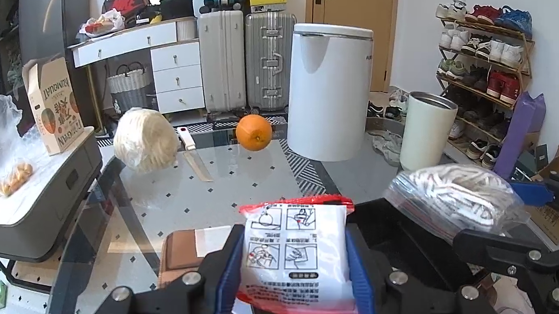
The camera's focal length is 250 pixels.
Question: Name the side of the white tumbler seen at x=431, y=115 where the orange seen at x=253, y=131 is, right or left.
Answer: Left.

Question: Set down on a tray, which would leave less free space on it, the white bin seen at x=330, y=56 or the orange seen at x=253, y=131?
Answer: The white bin.

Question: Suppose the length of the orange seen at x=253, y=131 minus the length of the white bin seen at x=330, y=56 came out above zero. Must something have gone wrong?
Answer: Yes.

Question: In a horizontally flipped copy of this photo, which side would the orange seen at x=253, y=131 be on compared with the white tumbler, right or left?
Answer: Right.

